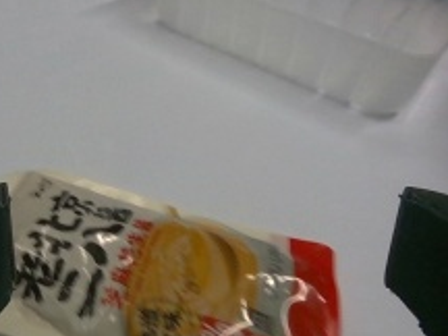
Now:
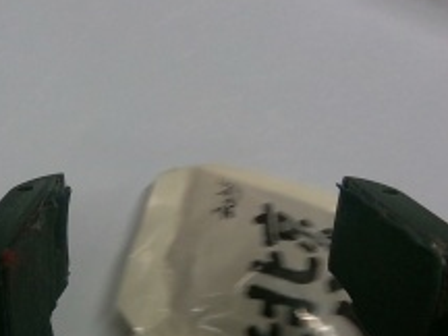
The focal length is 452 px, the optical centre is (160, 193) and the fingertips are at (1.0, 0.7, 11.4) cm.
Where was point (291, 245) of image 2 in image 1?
[69, 212]
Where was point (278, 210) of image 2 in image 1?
[71, 194]
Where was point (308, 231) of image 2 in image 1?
[87, 206]
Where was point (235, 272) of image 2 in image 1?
[26, 224]
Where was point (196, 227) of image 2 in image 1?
[14, 201]
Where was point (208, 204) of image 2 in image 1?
[29, 189]
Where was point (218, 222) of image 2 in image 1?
[30, 199]
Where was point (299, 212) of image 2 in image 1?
[87, 196]
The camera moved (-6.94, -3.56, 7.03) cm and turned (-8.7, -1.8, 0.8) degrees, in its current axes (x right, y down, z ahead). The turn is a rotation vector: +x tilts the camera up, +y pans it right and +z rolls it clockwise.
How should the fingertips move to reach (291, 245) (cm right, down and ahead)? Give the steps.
Same point in image 1: (69, 212)
Lens distortion: small
With the camera's turn undone = (69, 212) rotated by (8.7, 1.8, -0.8) degrees = (83, 144)
Parallax in x = 83 - 291 = -208 px
Pixels from centre = 83 - 160 = -77 px
Depth = (focal length * move right - pixels from centre * move ahead) / parallax = (452 * (-6.94) - (-77) * 7.03) / (-208) = (-3136.88 - (-541.31)) / (-208) = -2595.57 / (-208) = 12.5 cm
Right of the camera = (x - centre x) * depth / focal length = (291 - 160) * 12.5 / 452 = 3.6 cm
Down from the camera = (y - centre y) * depth / focal length = (245 - 193) * 12.5 / 452 = 1.4 cm
Offset = (right, down, depth) - fingertips = (3.6, 1.4, 12.5) - (1.0, 0.7, 11.4) = (2.6, 0.7, 1.1) cm
Between the fingers? maybe
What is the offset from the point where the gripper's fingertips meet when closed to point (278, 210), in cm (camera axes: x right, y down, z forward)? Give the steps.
Same point in image 1: (71, 194)
Lens distortion: small
With the camera's turn undone = (71, 194) rotated by (8.7, 1.8, -0.8) degrees = (84, 126)
Parallax in x = 84 - 278 = -194 px
Pixels from centre = 84 - 160 = -76 px
Depth = (focal length * move right - pixels from centre * move ahead) / parallax = (452 * (-6.94) - (-76) * 7.03) / (-194) = (-3136.88 - (-534.28)) / (-194) = -2602.6 / (-194) = 13.4 cm
Right of the camera = (x - centre x) * depth / focal length = (278 - 160) * 13.4 / 452 = 3.5 cm
Down from the camera = (y - centre y) * depth / focal length = (210 - 193) * 13.4 / 452 = 0.5 cm
Offset = (right, down, depth) - fingertips = (3.5, 0.5, 13.4) - (1.0, 0.7, 11.4) = (2.5, -0.2, 2.0) cm
Between the fingers? no
